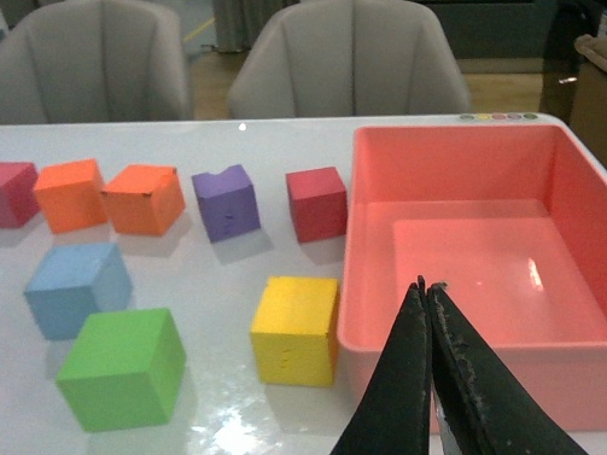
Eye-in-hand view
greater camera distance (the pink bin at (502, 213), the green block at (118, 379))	pink bin
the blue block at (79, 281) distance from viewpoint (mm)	408
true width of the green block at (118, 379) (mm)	93
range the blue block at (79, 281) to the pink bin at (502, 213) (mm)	458
